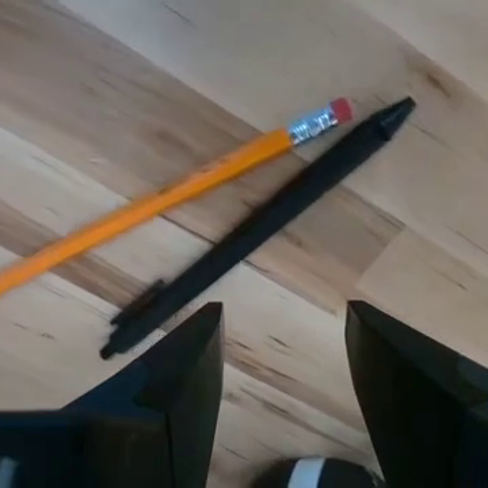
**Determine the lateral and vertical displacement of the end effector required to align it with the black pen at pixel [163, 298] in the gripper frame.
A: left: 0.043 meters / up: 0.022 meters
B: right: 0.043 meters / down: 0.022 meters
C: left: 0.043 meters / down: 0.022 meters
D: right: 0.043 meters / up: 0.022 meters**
C: left: 0.043 meters / down: 0.022 meters

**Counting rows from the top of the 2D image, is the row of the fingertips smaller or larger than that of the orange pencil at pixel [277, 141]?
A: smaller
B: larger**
B: larger

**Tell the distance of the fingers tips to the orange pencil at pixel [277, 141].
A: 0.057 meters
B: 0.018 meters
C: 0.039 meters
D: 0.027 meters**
A: 0.057 meters

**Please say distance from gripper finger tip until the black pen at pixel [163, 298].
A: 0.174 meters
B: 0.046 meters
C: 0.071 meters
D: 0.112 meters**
C: 0.071 meters

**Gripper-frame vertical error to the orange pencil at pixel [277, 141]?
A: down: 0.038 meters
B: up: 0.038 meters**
B: up: 0.038 meters

